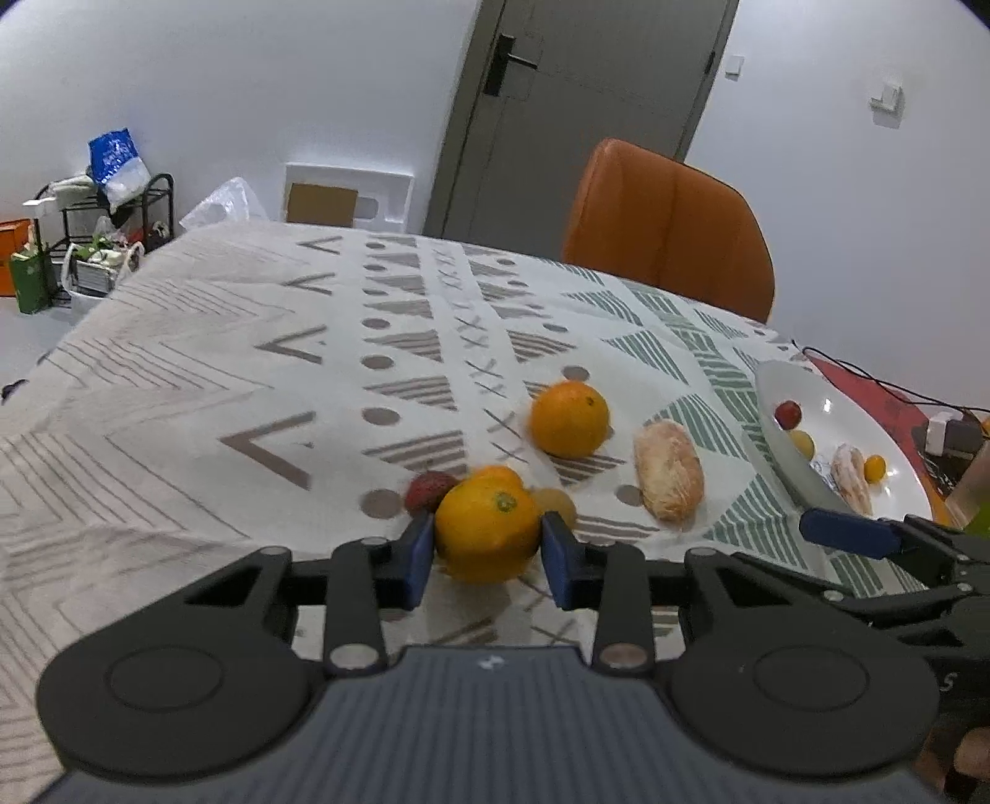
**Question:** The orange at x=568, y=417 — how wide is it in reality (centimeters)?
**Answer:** around 4.0 cm

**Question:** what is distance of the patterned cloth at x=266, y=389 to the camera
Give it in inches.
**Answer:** around 8.4 in

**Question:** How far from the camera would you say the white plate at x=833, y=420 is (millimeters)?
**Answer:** around 336 mm

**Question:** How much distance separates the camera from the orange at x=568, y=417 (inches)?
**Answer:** around 8.7 in

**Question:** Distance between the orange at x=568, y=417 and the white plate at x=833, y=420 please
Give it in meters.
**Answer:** around 0.300 m

